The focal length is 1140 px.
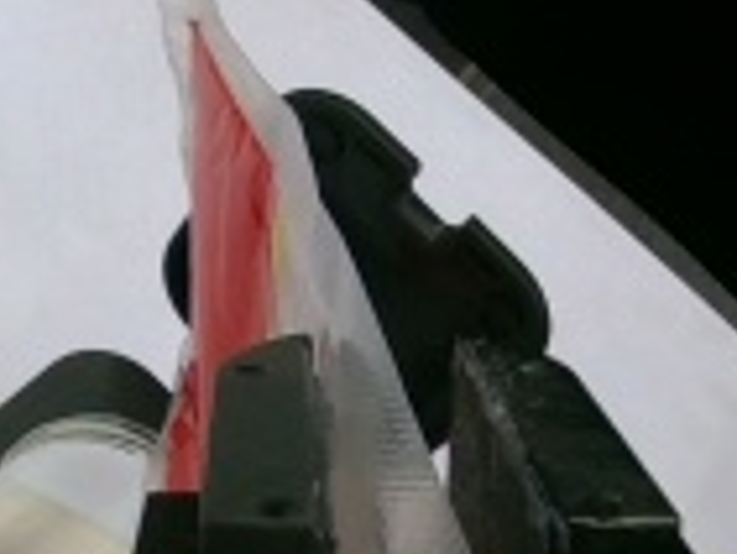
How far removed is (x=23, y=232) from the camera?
1.184 feet

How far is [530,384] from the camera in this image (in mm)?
104

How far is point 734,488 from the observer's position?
0.47 m

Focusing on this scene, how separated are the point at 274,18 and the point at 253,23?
0.01 metres

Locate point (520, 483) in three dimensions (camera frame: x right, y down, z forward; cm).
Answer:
(1.2, 1.6, 8.8)

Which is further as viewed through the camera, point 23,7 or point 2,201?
point 23,7

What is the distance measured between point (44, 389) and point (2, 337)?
103mm

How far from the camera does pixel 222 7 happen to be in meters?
0.47

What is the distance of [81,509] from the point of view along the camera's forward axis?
0.32m

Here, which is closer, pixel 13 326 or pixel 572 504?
pixel 572 504

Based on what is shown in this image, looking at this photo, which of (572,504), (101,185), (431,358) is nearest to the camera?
(572,504)

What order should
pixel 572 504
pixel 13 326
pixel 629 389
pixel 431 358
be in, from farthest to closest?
pixel 629 389
pixel 13 326
pixel 431 358
pixel 572 504

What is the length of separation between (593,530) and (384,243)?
0.479 feet

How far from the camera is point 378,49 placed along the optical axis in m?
0.50

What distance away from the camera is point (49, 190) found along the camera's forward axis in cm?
37.6

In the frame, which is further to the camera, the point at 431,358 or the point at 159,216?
the point at 159,216

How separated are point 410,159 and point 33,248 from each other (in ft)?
0.60

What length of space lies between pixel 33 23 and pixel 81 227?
0.09 m

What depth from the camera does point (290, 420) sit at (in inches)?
3.68

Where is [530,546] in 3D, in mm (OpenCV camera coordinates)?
(12, 20, 84)

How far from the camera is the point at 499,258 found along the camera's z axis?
8.50 inches

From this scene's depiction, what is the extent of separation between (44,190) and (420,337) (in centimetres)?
19.4

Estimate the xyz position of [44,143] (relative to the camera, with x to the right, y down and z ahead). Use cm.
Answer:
(-11.0, -4.5, 38.5)
